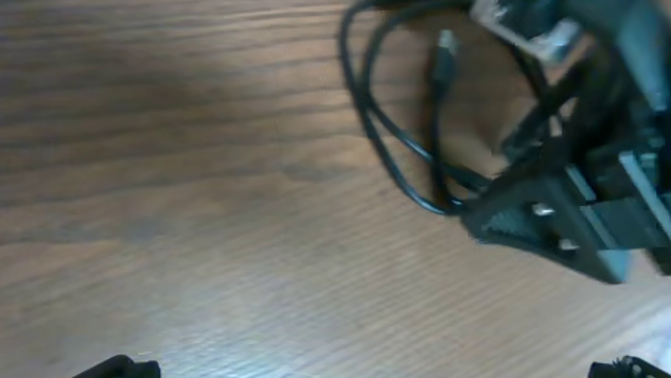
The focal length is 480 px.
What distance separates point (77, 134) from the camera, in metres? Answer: It's 0.213 m away.
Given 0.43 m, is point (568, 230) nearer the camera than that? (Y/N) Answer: Y
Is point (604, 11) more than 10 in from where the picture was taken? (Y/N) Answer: N
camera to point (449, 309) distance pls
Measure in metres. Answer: I'd estimate 0.257 m.
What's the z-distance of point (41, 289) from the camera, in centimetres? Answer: It's 19.6 cm away.
